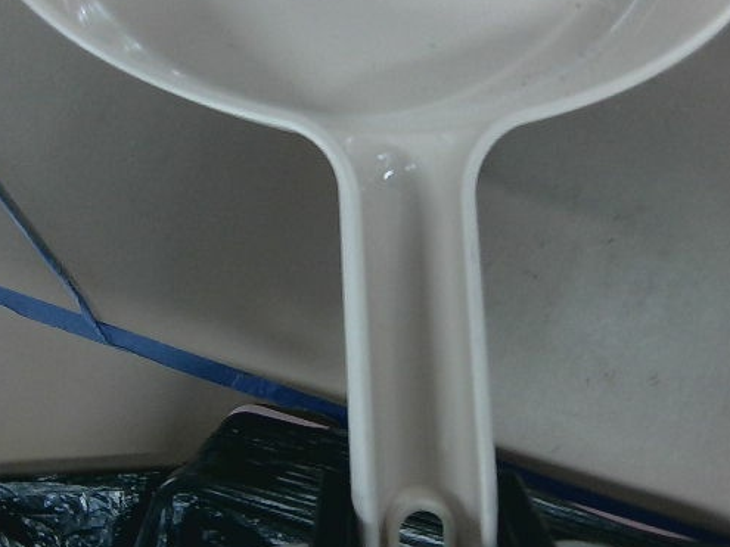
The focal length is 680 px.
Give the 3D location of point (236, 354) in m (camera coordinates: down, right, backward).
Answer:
(0.038, -0.060, -0.318)

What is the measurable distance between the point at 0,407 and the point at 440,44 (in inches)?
10.11

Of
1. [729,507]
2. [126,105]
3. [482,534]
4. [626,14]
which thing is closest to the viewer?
[482,534]

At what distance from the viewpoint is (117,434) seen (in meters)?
0.32

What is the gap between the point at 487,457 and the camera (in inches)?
5.36

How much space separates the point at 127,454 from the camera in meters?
0.32

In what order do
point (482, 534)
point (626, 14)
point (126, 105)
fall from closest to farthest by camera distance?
point (482, 534)
point (626, 14)
point (126, 105)

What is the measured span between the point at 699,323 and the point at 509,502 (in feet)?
0.76

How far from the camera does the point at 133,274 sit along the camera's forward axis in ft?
1.02

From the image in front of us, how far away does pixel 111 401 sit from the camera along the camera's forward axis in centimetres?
31.8

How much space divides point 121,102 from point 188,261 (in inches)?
3.00

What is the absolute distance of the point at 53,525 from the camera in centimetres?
31.0

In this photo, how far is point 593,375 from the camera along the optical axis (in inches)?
12.80

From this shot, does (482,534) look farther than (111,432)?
No

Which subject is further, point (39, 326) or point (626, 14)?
point (39, 326)

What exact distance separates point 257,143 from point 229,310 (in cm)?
7.7

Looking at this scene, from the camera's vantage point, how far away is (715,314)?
1.063ft

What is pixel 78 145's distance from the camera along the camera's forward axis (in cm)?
30.5

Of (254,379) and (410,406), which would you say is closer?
(410,406)

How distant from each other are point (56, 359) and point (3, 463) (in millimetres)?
57

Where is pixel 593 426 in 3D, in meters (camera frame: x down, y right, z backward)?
(0.074, 0.110, -0.328)

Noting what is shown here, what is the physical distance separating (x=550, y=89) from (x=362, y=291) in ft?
0.24

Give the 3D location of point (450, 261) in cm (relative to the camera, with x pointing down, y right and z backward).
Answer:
(-0.3, 1.8, -14.6)
